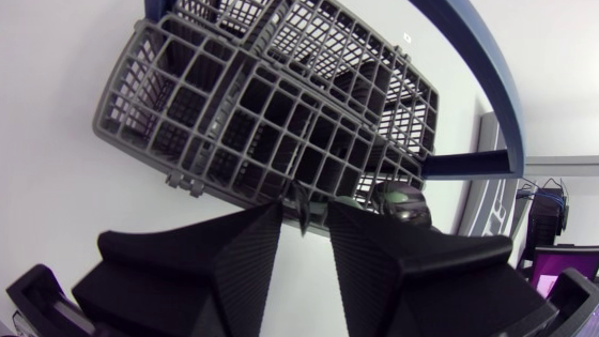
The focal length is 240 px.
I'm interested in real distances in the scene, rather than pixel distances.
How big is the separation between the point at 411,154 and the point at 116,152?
26.1 cm

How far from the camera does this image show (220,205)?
0.230 m

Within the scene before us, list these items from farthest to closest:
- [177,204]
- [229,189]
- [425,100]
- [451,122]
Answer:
[451,122] > [177,204] > [425,100] > [229,189]

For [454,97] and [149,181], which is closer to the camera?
[149,181]

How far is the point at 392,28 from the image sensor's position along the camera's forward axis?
323 mm

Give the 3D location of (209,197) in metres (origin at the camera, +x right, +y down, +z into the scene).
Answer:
(-0.088, 0.029, 0.225)

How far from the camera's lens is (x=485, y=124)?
44.9 centimetres

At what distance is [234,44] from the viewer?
11.1 centimetres

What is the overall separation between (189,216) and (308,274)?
153 mm

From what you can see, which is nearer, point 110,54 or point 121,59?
point 121,59

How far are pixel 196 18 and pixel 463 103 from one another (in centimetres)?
52.5

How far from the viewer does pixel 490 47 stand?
49 mm

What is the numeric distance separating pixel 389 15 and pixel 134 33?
1.249 ft

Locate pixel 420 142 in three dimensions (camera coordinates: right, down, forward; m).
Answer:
(0.098, -0.019, 0.177)

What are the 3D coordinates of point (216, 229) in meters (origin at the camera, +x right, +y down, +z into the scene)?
(-0.024, 0.018, 0.068)

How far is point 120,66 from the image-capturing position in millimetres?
86

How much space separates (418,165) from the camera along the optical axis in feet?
0.574

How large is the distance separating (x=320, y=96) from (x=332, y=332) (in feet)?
1.085

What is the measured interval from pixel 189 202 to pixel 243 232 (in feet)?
0.573

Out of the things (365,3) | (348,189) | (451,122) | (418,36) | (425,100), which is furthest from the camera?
(451,122)

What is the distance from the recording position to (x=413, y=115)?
17.4cm

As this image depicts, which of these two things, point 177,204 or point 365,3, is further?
point 365,3

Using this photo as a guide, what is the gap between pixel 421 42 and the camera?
1.174 ft
